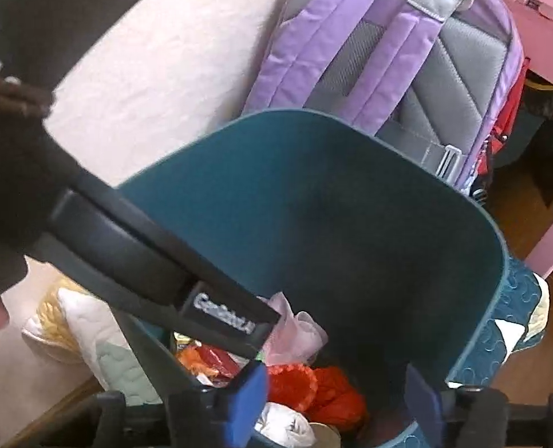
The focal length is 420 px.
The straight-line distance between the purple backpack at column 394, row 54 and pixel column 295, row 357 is 326 mm.
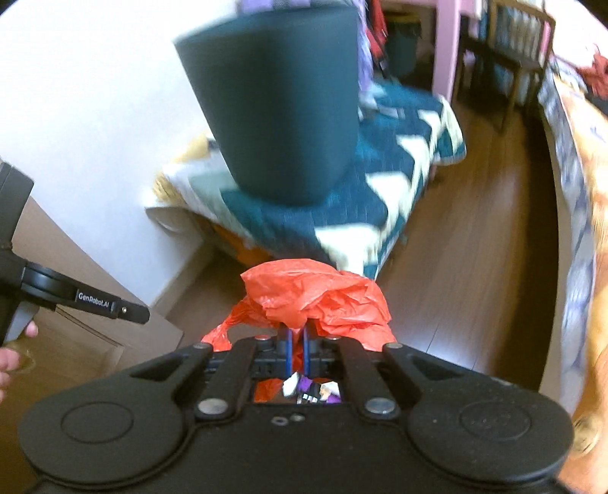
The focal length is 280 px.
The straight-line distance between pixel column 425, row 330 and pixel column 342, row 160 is 485 mm.
